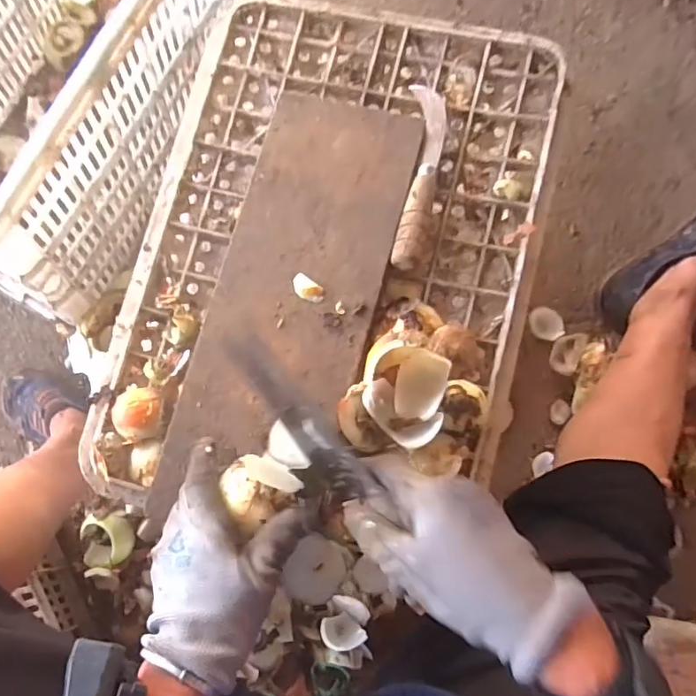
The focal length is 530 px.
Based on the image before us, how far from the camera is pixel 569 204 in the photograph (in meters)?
0.878

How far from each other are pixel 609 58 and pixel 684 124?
144 mm

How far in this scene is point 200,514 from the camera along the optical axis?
0.336 meters

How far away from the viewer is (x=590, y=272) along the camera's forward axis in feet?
2.681

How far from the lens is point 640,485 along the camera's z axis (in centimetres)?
53.2

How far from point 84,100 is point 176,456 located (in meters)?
0.387

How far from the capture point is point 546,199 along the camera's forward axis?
0.533 m

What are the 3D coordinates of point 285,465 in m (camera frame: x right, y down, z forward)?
(-0.053, 0.096, 0.402)

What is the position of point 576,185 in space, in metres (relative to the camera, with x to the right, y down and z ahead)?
(0.308, -0.215, 0.884)

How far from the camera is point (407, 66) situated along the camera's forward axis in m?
0.567

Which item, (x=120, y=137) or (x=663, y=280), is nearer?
(x=120, y=137)

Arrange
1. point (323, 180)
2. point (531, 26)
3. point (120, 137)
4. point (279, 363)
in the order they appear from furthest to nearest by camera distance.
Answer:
1. point (531, 26)
2. point (120, 137)
3. point (323, 180)
4. point (279, 363)

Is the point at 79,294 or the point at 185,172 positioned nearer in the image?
the point at 185,172

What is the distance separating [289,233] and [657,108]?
27.42 inches

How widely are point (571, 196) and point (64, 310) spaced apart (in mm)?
739

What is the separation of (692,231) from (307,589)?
67.0 cm

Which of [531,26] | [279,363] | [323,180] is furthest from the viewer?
[531,26]

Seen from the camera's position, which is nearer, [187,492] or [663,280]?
[187,492]

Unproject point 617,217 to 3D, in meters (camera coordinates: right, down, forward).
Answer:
(0.359, -0.164, 0.865)

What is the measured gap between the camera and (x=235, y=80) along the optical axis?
0.549 meters

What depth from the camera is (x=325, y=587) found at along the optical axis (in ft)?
1.262

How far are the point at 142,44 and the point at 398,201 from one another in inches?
13.72

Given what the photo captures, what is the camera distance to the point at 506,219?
20.50 inches
